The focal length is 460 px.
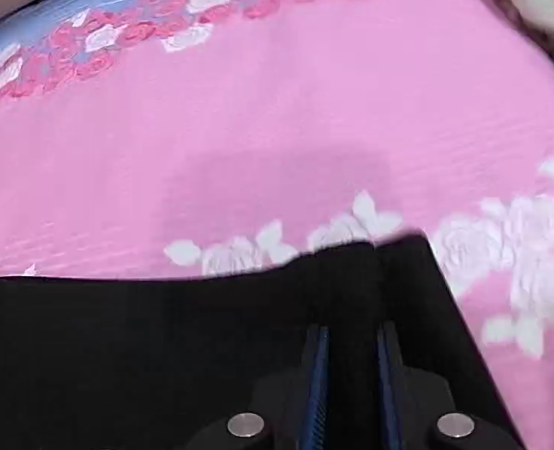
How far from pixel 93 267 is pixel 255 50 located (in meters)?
0.152

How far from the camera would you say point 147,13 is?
12.92 inches

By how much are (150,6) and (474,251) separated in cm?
31.7

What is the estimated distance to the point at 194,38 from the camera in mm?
280

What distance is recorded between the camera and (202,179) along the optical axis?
0.189 metres

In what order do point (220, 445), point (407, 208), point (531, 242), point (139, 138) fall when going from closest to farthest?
point (220, 445), point (531, 242), point (407, 208), point (139, 138)

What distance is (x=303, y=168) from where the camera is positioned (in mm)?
181

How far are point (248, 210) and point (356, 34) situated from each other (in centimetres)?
13.4

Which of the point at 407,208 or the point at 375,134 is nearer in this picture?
the point at 407,208

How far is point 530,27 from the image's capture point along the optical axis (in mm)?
221

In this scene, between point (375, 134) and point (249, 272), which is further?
point (375, 134)

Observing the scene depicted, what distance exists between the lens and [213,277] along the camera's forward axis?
0.516 feet

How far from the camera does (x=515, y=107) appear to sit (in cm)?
18.1

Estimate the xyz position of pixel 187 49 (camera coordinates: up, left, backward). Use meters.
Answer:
(0.108, 0.059, -0.272)

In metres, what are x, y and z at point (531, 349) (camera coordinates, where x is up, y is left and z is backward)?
(-0.037, -0.073, -0.117)

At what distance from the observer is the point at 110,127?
0.770ft

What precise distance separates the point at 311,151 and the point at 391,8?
0.435 feet

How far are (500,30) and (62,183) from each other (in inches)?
9.69

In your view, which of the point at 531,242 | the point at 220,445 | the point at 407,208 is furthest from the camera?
the point at 407,208

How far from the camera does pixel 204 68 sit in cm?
25.1

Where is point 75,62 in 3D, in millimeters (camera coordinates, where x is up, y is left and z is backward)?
(119, 155, -311)

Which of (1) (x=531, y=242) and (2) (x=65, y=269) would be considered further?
(2) (x=65, y=269)

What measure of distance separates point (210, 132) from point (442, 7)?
159 millimetres
